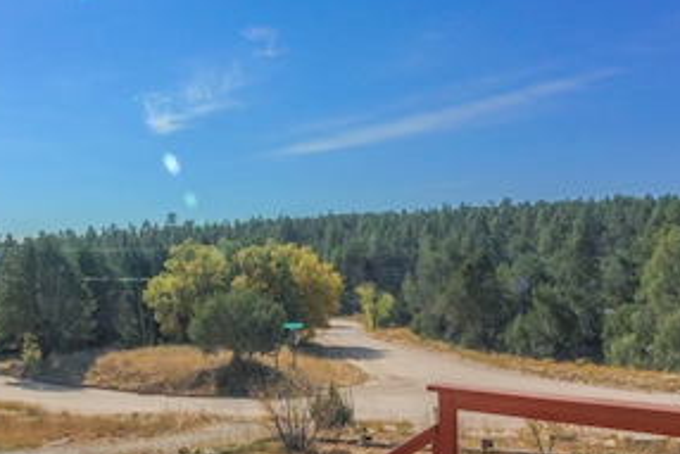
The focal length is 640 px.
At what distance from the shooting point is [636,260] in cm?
4302

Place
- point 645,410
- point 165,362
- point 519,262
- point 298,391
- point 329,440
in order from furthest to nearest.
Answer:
point 519,262 → point 165,362 → point 298,391 → point 329,440 → point 645,410

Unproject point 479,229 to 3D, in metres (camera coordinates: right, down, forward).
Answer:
(15.43, 0.69, 78.82)

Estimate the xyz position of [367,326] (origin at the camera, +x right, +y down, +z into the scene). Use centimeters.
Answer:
(170, 777, 4901)

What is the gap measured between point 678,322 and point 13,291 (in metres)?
31.4

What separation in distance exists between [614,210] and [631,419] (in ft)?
282

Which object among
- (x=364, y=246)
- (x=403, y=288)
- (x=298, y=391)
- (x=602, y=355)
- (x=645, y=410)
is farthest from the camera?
(x=364, y=246)

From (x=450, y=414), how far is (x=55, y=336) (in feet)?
118

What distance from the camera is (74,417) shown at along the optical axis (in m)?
14.7

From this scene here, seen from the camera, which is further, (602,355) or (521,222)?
(521,222)

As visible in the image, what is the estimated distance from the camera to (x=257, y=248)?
34.9 metres

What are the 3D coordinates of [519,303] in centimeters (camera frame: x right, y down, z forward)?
(1128, 522, 4405)

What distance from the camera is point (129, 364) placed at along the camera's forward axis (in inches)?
1140

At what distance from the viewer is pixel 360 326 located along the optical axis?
160 ft

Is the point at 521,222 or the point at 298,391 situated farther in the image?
the point at 521,222

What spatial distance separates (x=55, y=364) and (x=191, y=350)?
853 centimetres

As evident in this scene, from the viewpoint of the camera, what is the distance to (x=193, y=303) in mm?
32574

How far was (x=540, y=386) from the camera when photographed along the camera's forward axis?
59.7 feet

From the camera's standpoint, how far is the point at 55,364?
31903mm

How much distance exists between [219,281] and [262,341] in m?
8.63

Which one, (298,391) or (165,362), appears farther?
(165,362)

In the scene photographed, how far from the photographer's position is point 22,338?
34044 millimetres

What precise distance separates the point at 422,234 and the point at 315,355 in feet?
158
